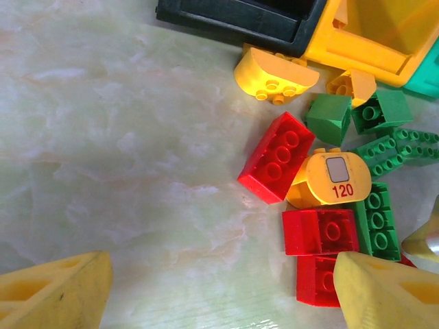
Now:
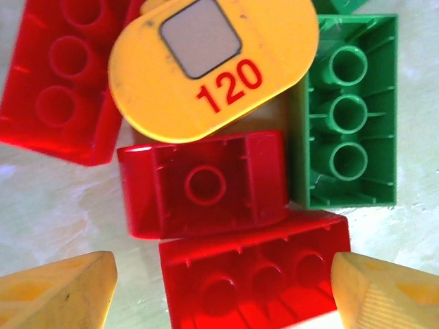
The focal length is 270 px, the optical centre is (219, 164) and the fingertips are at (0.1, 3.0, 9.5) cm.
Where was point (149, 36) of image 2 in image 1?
[322, 160]
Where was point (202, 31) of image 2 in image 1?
[338, 167]
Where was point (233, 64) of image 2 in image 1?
[345, 183]
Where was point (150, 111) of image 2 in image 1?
[316, 186]
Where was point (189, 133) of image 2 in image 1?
[327, 201]
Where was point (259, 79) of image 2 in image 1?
[352, 192]
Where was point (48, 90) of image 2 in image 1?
[272, 163]
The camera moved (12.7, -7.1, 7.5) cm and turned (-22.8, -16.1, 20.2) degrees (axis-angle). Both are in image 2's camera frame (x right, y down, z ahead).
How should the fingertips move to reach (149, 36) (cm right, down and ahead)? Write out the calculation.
Same point in image 1: (322, 160)
Lens distortion: small
Without the rotation = (322, 160) rotated by (22.8, 16.1, -20.2) degrees = (411, -30)
Shift in x = 411 - 149 = 262 px
Pixels from centre = 411 - 219 = 192 px
Depth = (focal length * move right - pixels from centre * move ahead) / shift = (270 * 12.7 - 192 * 7.5) / 262 = (3429 - 1440) / 262 = 1989 / 262 = 7.6 cm
Right of the camera = (x - centre x) * depth / focal length = (149 - 219) * 7.6 / 270 = -2.0 cm
Down from the camera = (y - centre y) * depth / focal length = (36 - 164) * 7.6 / 270 = -3.6 cm
From the fingertips = (right, down, depth) - fingertips = (-2.0, -3.6, 7.6) - (0.1, 3.0, 9.5) = (-2.1, -6.6, -1.9) cm
Between the fingers? no
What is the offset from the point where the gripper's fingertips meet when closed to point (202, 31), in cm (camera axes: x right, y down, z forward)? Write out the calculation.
Same point in image 1: (338, 167)
Lens distortion: small
Without the rotation = (338, 167) rotated by (22.8, 16.1, -20.2) degrees = (437, -31)
Shift in x = 437 - 202 = 235 px
Pixels from centre = 437 - 219 = 218 px
Depth = (focal length * move right - pixels from centre * move ahead) / shift = (270 * 12.7 - 218 * 7.5) / 235 = (3429 - 1635) / 235 = 1794 / 235 = 7.6 cm
Right of the camera = (x - centre x) * depth / focal length = (202 - 219) * 7.6 / 270 = -0.5 cm
Down from the camera = (y - centre y) * depth / focal length = (31 - 164) * 7.6 / 270 = -3.7 cm
From the fingertips = (right, down, depth) - fingertips = (-0.5, -3.7, 7.6) - (0.1, 3.0, 9.5) = (-0.6, -6.7, -1.9) cm
Between the fingers? no
